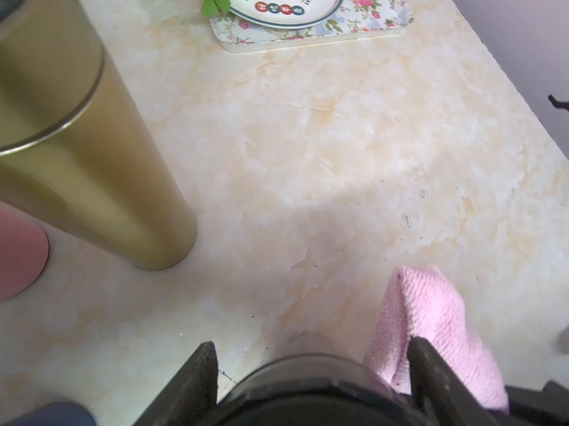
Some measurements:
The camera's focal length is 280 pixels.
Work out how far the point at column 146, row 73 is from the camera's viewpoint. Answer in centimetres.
approx. 32.3 cm
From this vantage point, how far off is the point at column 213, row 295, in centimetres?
approx. 26.2 cm
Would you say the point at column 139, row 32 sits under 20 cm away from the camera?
no
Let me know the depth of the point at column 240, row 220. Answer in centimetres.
approx. 28.6 cm
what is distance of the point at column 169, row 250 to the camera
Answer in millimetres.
approx. 227 mm
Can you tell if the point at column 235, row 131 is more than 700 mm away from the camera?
no
